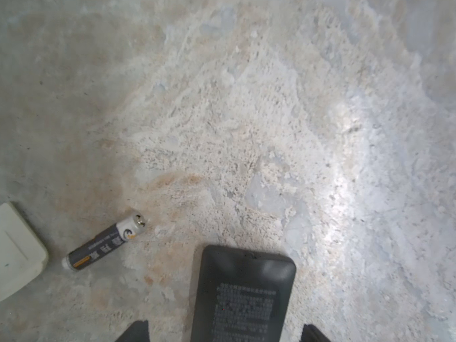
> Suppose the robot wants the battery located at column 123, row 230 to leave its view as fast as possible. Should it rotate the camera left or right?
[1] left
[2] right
2
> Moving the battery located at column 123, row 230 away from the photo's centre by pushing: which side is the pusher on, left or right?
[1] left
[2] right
2
